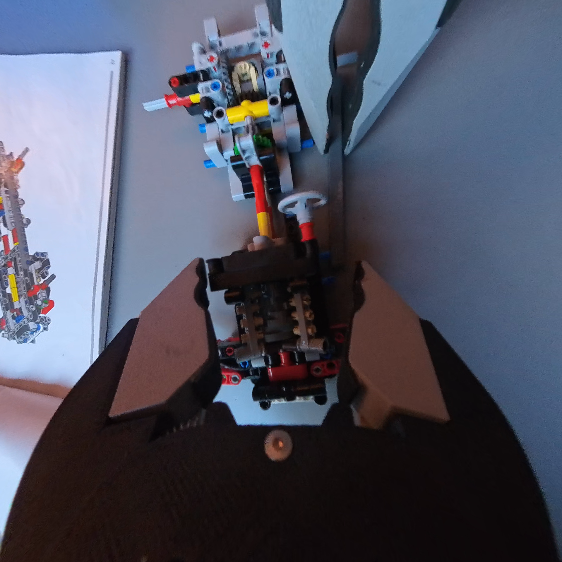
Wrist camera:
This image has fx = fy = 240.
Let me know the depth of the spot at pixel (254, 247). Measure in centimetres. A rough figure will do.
The camera is 13 cm from the spot at pixel (254, 247).
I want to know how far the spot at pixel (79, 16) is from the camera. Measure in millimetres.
Approximately 175 mm.
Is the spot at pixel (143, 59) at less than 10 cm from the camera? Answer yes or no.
no
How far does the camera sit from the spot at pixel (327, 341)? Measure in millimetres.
Roughly 122 mm.
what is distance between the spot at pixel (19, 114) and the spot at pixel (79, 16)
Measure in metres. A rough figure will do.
Close to 0.09 m.
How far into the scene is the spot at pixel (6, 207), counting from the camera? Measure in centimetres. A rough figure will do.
Looks like 19 cm.
